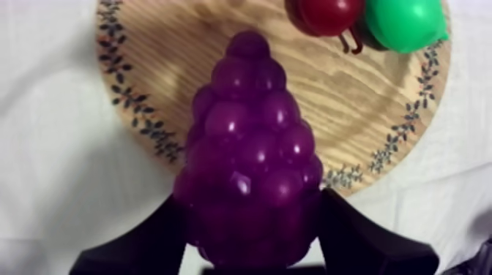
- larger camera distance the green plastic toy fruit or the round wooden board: the round wooden board
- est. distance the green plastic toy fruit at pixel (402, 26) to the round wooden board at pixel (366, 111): 0.087 m
